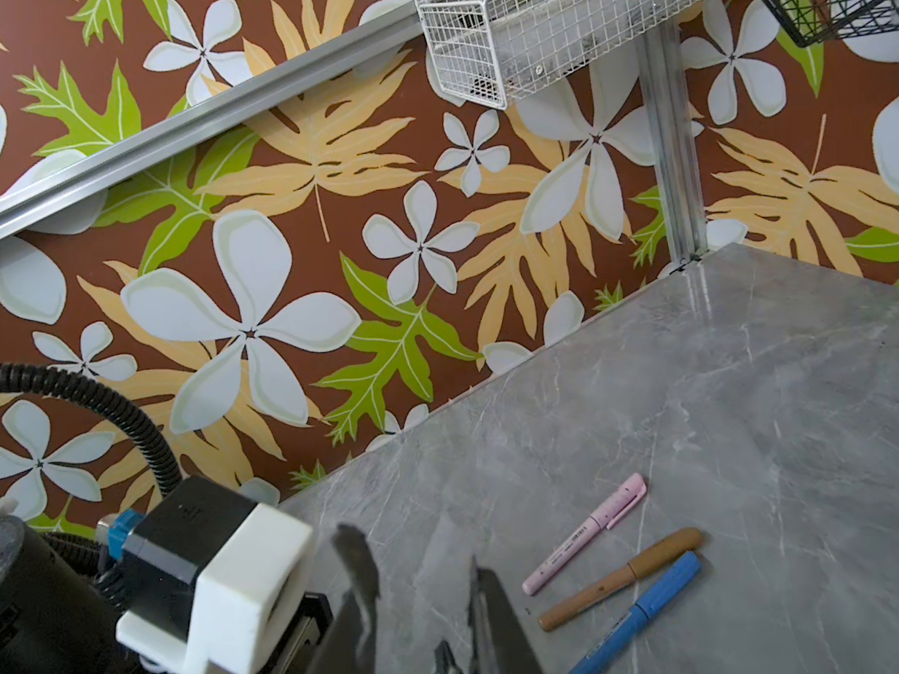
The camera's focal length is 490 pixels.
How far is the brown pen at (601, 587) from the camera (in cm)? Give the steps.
True size ≈ 13.8 cm
Edge pixels: (539, 624), (700, 531)
Apparent size = √((700 − 539)² + (624 − 531)²) = 186 px
Depth = focal length × true size ÷ apparent size = 490 × 13.8 ÷ 186 = 36.4 cm
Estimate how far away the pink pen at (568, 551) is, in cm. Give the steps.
True size ≈ 13.6 cm
Edge pixels: (525, 593), (644, 480)
Apparent size = √((644 − 525)² + (593 − 480)²) = 164 px
Depth = focal length × true size ÷ apparent size = 490 × 13.6 ÷ 164 = 40.6 cm
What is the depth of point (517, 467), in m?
0.512
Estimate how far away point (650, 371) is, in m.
0.543
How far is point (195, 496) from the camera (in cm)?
14.9
